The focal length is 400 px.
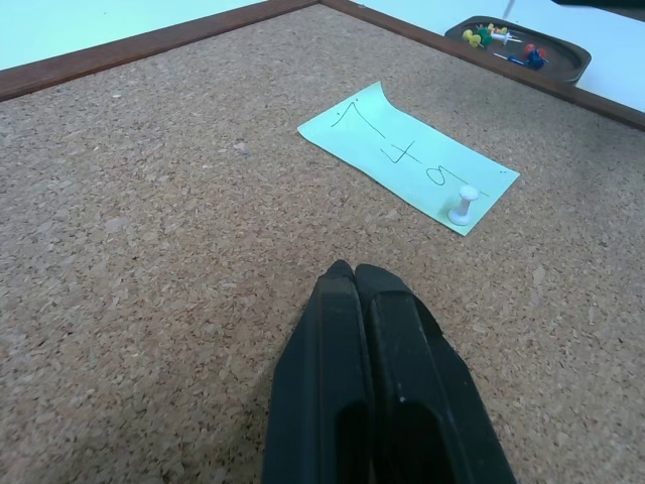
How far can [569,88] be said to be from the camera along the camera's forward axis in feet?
0.71

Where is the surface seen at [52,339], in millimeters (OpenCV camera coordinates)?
(-60, 21, 87)

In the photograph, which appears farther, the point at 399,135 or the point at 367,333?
the point at 399,135

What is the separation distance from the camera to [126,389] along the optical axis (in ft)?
0.27

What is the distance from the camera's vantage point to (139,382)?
8.4 cm

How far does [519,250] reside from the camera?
0.418 ft

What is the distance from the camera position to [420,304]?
3.23 inches

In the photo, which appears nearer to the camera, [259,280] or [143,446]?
[143,446]

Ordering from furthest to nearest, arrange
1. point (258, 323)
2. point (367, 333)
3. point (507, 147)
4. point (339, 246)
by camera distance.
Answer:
point (507, 147), point (339, 246), point (258, 323), point (367, 333)

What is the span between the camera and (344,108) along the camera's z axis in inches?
6.73

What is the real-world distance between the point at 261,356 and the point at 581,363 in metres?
0.08

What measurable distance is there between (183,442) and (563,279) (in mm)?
114

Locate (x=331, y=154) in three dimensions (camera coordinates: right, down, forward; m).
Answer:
(0.003, -0.034, 0.148)

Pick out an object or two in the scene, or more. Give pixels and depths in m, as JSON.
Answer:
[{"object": "white pushpin", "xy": [464, 205], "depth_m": 0.127}]

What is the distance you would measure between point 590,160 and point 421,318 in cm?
14.6

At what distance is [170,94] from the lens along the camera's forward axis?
0.16 meters

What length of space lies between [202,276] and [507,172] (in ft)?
0.40

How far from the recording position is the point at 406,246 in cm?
12.2
